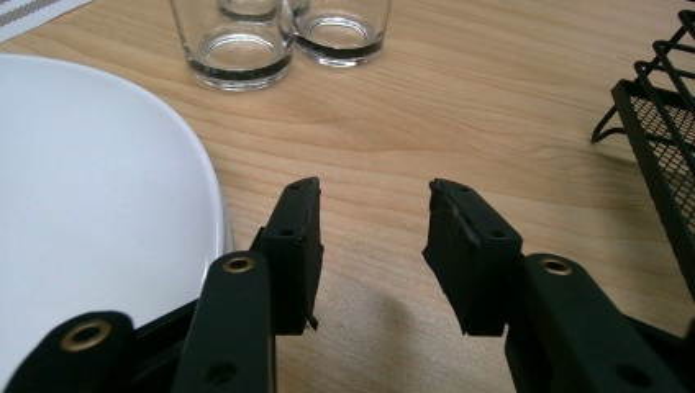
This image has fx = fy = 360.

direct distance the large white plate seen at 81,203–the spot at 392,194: 11.7 centimeters.
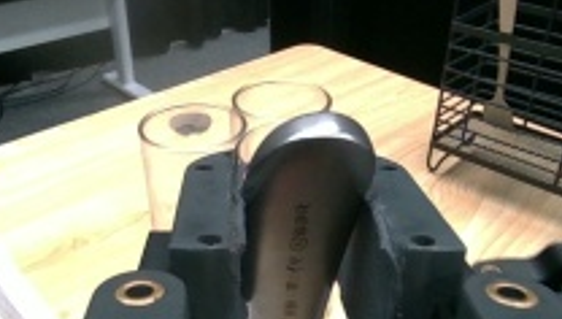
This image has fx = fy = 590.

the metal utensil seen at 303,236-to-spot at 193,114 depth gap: 26.4 centimeters.
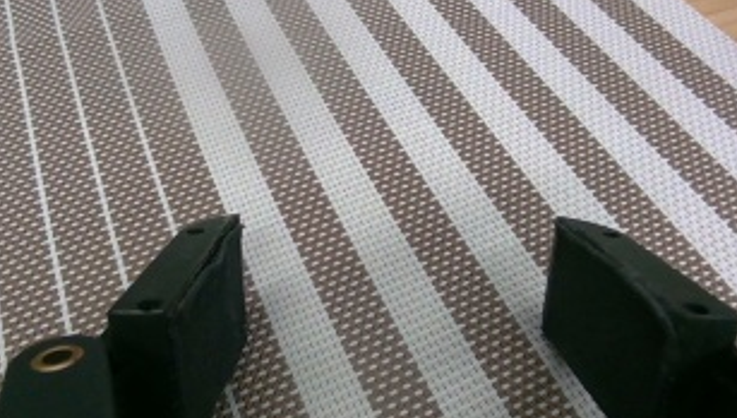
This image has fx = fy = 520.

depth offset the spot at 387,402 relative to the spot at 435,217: -2.2 centimeters.
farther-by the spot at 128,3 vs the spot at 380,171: 2.9 centimeters.
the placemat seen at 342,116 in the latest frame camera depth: 13.4 centimeters.
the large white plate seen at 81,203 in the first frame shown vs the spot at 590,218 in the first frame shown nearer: The large white plate seen at 81,203 in the first frame shown.
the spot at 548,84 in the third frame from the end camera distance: 22.3 centimeters.
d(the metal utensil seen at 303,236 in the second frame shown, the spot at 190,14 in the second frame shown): 241.6 centimeters.
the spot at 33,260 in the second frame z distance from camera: 39.4 centimeters.
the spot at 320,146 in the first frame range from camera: 16.6 centimeters.
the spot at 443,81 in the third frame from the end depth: 21.2 centimeters.
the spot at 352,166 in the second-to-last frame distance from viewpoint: 9.2 centimeters.
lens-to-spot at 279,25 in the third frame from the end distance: 17.0 centimeters.
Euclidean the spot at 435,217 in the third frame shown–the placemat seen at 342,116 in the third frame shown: 3.7 centimeters.
